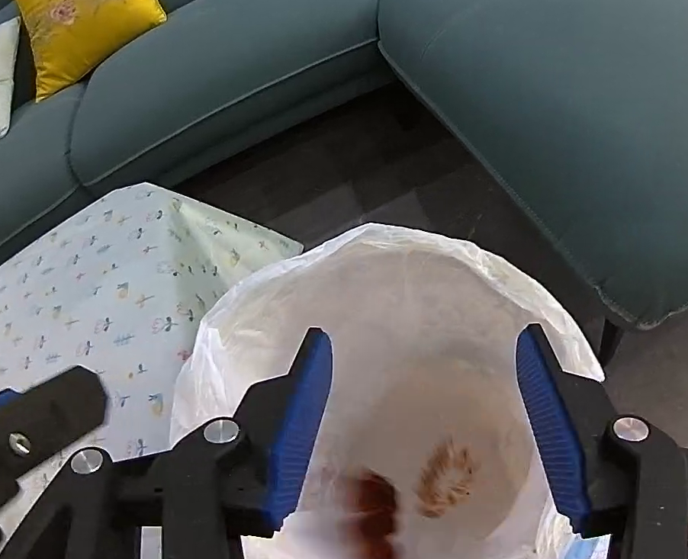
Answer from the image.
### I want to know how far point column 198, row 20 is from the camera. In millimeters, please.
903 millimeters.

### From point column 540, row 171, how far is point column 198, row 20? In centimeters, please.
82.7 centimeters.

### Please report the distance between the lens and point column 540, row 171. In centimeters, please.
47.8 centimeters.

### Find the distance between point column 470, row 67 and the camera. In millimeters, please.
573 millimeters.

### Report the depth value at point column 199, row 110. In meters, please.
0.830 meters.

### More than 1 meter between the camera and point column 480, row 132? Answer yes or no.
No.

